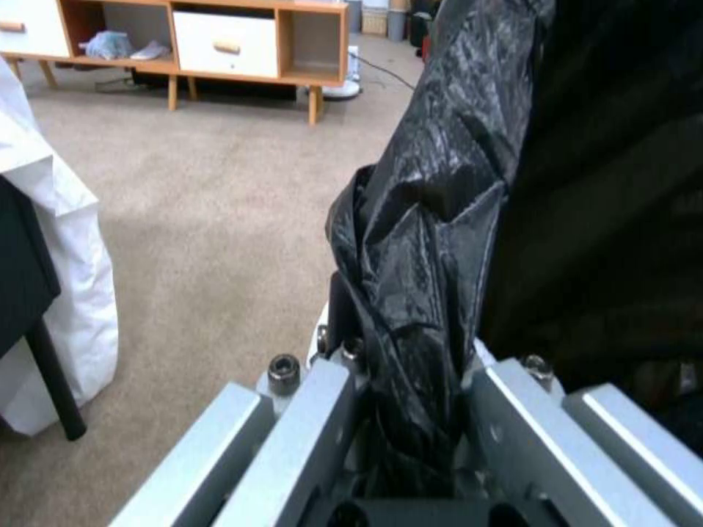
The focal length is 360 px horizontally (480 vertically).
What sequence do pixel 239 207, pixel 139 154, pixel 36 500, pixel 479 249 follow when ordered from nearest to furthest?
pixel 479 249 < pixel 36 500 < pixel 239 207 < pixel 139 154

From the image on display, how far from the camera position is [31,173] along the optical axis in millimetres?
434

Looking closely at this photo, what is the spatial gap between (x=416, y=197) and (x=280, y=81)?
1.699 metres

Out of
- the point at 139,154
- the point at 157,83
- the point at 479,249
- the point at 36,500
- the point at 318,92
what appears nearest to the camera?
the point at 479,249

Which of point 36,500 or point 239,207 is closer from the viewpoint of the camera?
point 36,500

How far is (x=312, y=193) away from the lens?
122.6 centimetres

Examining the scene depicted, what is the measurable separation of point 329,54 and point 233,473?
188.9cm

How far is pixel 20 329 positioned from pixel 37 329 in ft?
0.144

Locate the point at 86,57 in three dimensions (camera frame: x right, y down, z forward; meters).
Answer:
(-1.233, -0.718, 1.642)

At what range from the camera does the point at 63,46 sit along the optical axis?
63.11 inches

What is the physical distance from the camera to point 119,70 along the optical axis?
2.238 meters

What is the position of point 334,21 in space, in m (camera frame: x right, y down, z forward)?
(-0.079, -0.857, 1.677)

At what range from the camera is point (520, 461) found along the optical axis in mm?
77

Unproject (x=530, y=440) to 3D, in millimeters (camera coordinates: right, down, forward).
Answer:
(37, 27, 73)

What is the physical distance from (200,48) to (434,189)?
1.830 meters

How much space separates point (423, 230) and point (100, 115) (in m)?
2.022

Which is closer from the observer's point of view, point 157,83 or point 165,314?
point 165,314

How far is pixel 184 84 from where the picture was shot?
196.9 cm

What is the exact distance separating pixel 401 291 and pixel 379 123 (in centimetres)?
181.7

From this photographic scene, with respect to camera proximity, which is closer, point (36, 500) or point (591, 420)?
point (591, 420)

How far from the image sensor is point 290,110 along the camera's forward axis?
1.881 metres

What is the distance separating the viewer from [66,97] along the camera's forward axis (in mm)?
1806

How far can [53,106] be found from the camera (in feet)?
5.596
